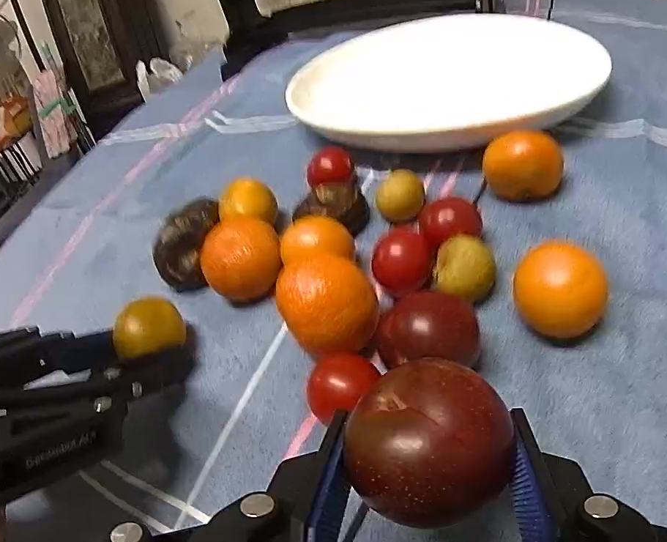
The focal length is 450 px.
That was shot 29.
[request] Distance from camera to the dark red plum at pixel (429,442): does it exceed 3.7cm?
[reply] Yes
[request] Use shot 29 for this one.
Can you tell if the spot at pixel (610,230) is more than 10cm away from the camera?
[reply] Yes
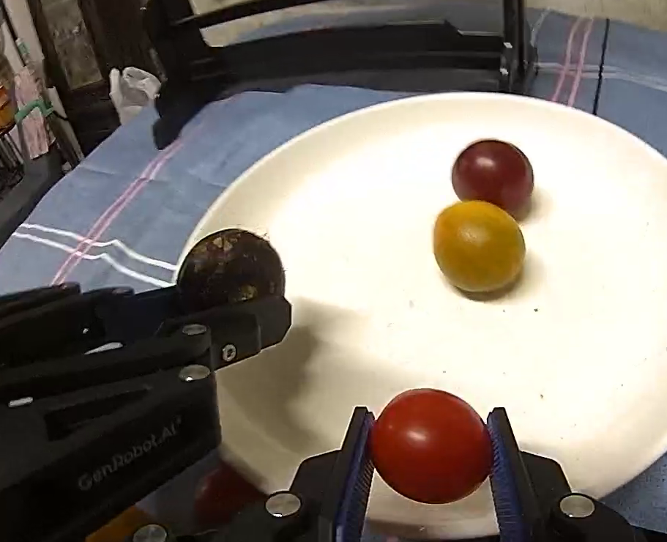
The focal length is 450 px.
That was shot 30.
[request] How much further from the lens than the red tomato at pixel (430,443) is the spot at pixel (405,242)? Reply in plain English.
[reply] 13.0cm.
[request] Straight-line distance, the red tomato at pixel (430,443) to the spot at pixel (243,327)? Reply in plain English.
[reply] Around 7.1cm, point to point.
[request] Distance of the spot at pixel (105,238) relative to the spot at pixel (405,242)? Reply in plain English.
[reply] About 24.5cm apart.
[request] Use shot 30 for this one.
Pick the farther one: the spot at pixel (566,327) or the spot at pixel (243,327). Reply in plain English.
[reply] The spot at pixel (566,327), it's more distant.
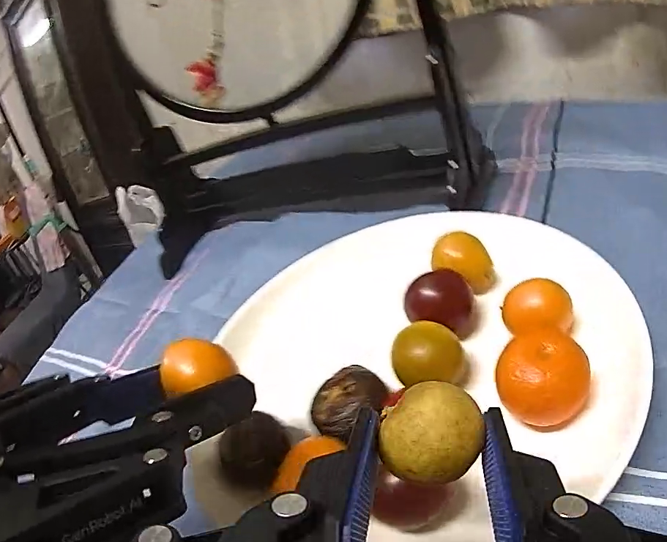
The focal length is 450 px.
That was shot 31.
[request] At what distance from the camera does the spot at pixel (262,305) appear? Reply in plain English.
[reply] About 31.6cm from the camera.
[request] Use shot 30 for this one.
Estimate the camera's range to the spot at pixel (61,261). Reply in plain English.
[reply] Looks like 33.4cm.
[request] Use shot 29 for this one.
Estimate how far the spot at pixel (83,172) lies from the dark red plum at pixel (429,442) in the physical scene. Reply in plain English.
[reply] It comes to 55.1cm.
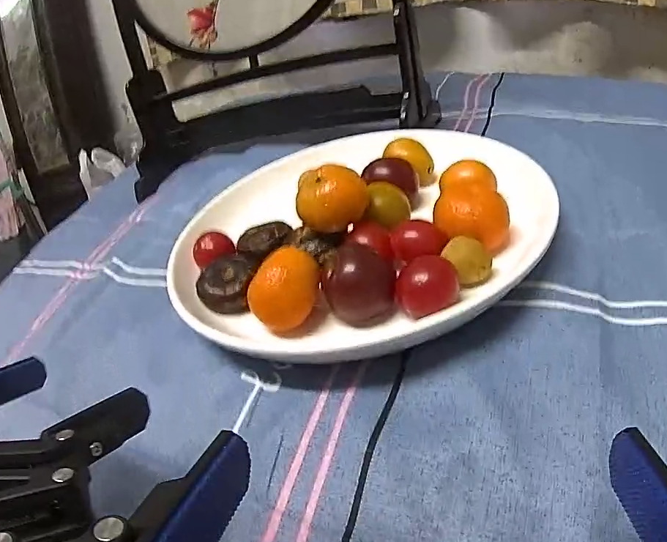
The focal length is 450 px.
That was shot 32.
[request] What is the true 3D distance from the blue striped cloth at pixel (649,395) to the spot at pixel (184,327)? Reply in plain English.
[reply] It comes to 27.0cm.
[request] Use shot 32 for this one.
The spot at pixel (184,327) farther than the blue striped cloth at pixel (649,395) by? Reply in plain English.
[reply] Close to 13.3cm.
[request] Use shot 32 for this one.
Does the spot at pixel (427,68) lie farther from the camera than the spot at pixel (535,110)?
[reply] Yes
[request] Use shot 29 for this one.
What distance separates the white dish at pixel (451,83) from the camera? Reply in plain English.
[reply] 34.2cm, roughly.
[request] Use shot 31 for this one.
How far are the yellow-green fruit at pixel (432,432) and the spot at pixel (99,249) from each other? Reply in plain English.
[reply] Just about 199.5cm.
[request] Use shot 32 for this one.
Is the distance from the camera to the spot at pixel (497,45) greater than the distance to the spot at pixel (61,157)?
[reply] No
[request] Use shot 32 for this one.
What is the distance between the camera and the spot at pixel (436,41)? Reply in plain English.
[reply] 98.3cm.
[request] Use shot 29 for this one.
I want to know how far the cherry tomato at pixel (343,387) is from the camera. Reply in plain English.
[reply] The cherry tomato at pixel (343,387) sits about 15.3cm away.
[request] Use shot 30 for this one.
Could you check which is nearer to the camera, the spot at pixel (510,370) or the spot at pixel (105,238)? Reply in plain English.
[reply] Looks like the spot at pixel (510,370).
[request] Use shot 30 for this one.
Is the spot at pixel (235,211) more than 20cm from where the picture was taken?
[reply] Yes
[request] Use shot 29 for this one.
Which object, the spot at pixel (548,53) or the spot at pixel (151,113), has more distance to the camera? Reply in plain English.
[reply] The spot at pixel (151,113) sits farther back.
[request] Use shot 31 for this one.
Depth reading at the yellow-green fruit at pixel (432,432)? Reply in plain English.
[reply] 10.0cm from the camera.
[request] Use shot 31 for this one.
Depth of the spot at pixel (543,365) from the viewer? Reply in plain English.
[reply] Somewhere near 17.4cm.
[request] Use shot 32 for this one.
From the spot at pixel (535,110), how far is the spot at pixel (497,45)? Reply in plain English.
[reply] It comes to 62.4cm.
